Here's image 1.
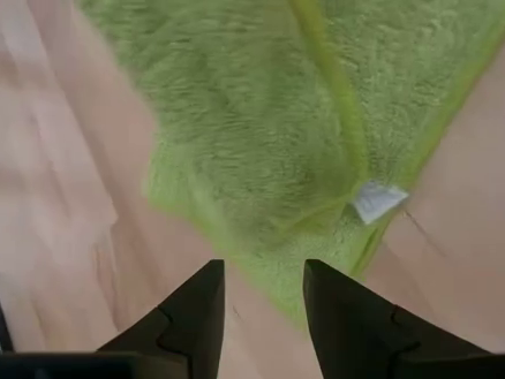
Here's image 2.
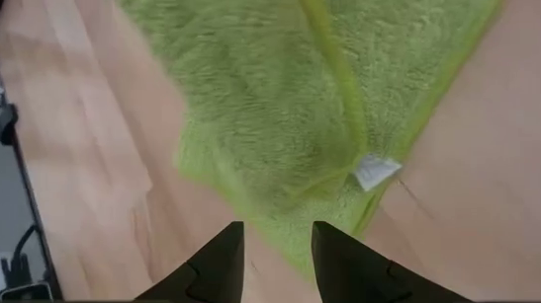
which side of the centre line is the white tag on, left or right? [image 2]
Right
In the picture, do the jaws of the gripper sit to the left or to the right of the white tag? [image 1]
Left
